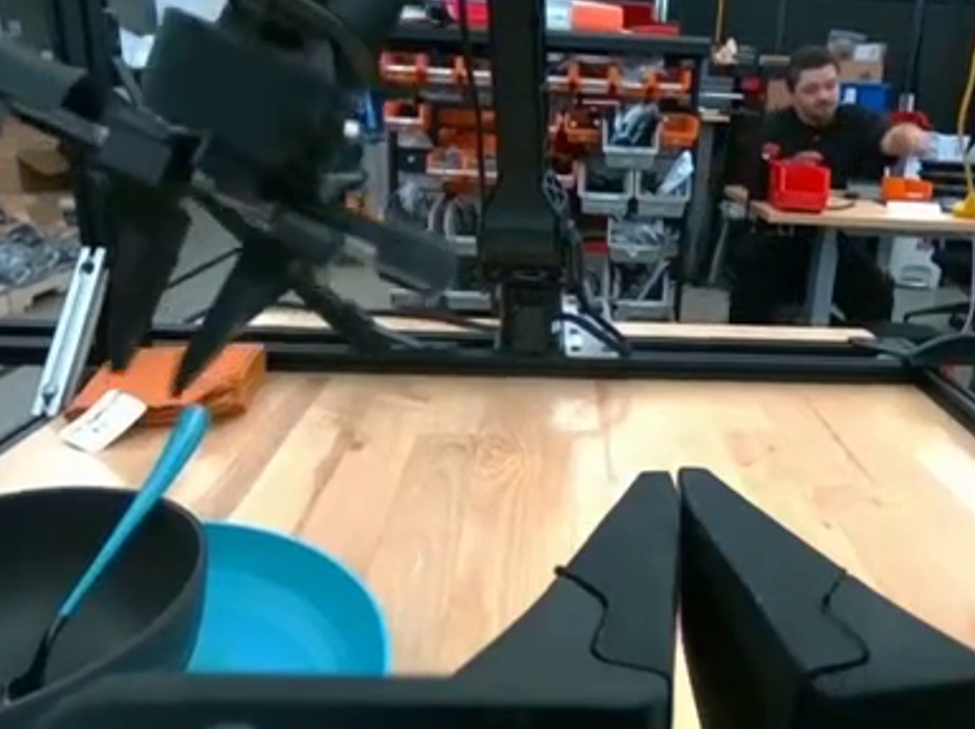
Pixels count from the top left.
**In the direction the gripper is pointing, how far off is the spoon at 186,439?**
Approximately 22.3 cm.

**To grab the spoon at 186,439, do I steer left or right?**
Left.

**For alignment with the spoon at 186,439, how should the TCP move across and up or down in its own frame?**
Left 18.6 cm, down 9.9 cm.

